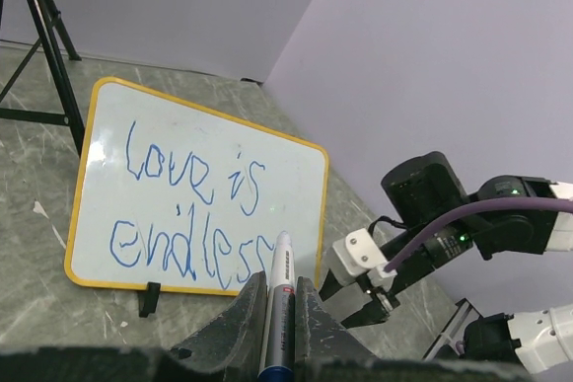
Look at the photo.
**longest dimension the whiteboard
Use inches. A rough figure will do.**
12

**Not the length, the width: how wide is the whiteboard in inches? A rough figure will do.**
8

**Which one is closer up, the marker or the blue writing at pixel 119,223?**
marker

**The marker at pixel 275,381 to the whiteboard at pixel 189,191, how far in inches? A rough figure will do.**
15

